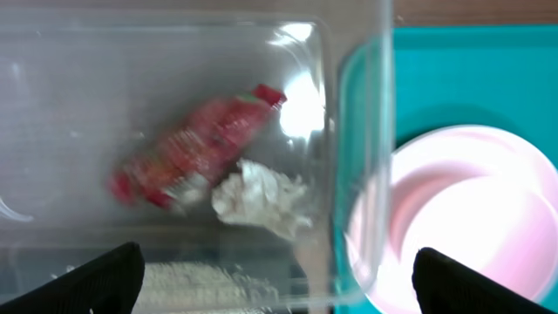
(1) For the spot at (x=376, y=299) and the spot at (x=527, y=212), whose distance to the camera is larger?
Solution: spot at (x=376, y=299)
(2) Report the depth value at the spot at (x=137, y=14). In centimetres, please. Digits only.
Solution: 21.1
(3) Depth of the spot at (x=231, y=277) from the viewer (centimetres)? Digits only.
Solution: 26.1
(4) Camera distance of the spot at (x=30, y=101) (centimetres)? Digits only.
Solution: 22.8
